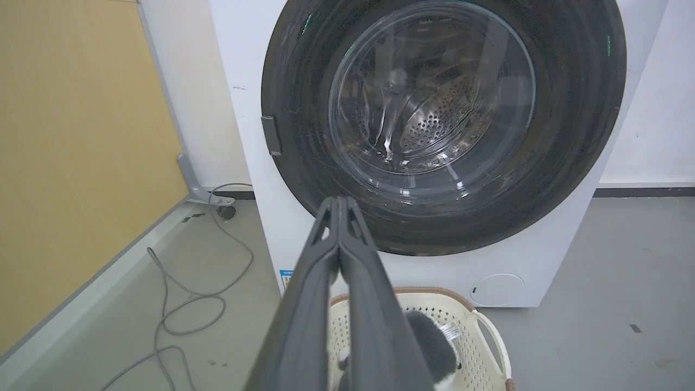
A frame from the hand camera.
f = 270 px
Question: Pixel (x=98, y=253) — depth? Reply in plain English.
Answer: The estimated depth of pixel (x=98, y=253) from the camera is 75.6 centimetres.

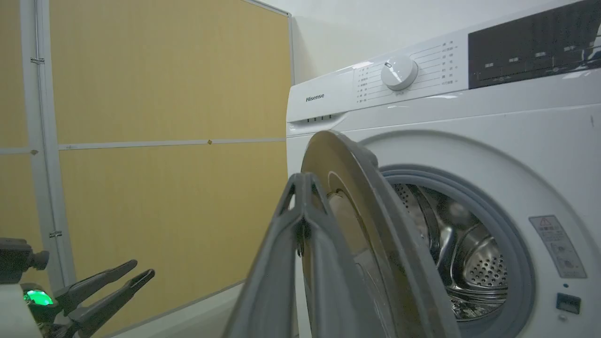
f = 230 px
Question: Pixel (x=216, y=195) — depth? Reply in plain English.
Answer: The estimated depth of pixel (x=216, y=195) from the camera is 105.9 centimetres.

